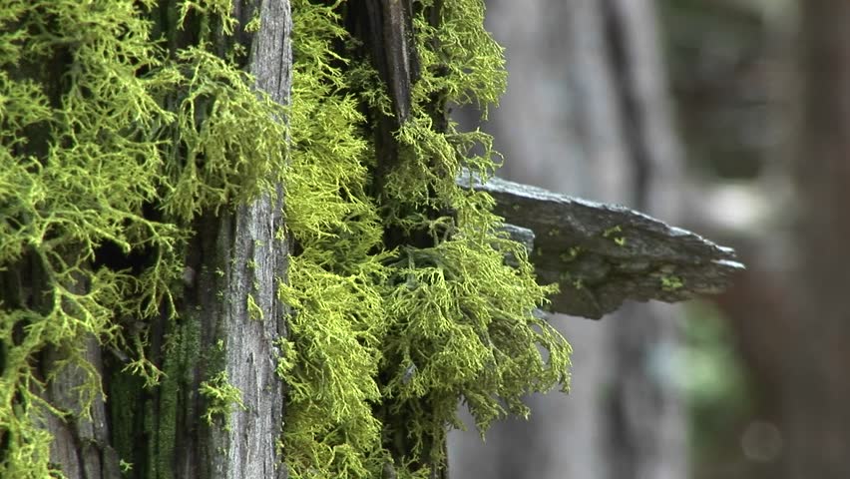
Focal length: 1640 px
Input: Roughly how long would you say the protruding wood shard at column 608, row 250 is?
Output: 140 mm
Input: Let's figure out how wide the protruding wood shard at column 608, row 250 is.
Output: 56 mm
